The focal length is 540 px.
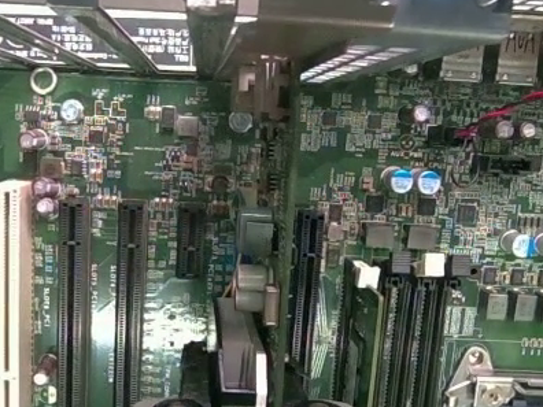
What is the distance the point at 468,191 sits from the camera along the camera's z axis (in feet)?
0.659

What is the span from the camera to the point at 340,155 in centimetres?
19.4

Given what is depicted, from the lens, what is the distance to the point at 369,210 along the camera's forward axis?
0.645 ft

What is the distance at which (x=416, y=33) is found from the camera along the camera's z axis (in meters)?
0.082

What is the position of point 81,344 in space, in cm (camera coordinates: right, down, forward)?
(-6.9, 5.1, 19.0)

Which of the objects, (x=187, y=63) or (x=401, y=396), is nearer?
(x=187, y=63)

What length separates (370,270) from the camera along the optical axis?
181mm

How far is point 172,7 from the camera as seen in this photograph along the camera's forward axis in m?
0.079

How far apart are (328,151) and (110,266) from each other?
0.287ft

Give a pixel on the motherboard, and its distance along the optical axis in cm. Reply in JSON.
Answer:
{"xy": [146, 139], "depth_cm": 18.5}

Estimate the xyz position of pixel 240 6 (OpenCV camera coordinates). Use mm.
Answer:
(-5, -29, 78)

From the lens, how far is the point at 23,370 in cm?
18.2

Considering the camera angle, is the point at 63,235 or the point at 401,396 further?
the point at 401,396

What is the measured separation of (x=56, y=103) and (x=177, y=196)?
53mm

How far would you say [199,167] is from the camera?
18.8 cm

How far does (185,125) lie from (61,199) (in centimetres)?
5.1

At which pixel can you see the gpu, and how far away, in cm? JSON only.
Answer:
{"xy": [240, 337], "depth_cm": 13.0}

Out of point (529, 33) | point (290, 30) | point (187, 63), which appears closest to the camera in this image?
point (290, 30)

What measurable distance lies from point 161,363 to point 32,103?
0.342ft
